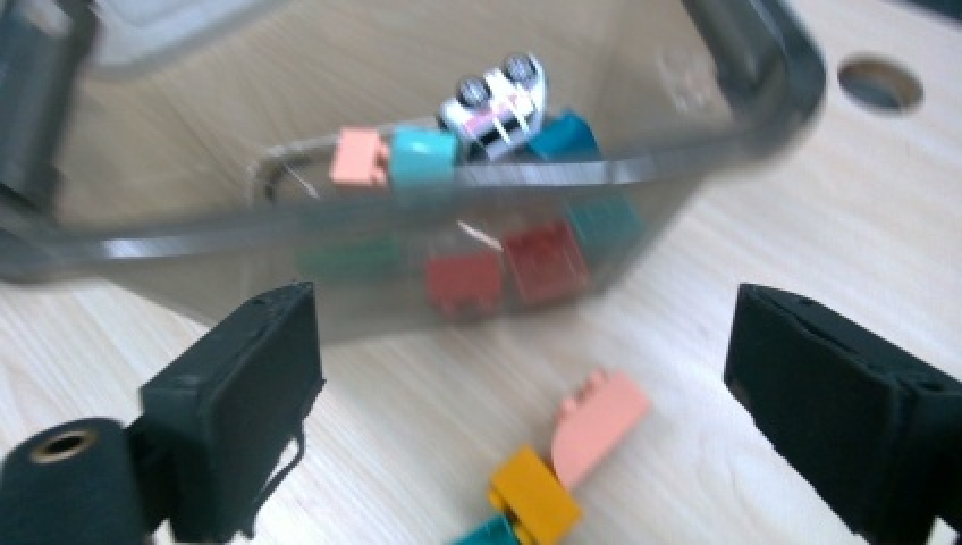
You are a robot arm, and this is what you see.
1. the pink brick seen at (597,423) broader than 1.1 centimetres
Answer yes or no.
Yes.
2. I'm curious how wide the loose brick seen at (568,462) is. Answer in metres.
0.026 metres.
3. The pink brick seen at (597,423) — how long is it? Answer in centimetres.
4.5 centimetres.
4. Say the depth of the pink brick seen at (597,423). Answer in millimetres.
189 millimetres.
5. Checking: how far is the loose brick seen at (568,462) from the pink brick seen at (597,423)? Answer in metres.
0.019 metres.
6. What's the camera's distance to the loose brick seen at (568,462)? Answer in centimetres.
18.2 centimetres.
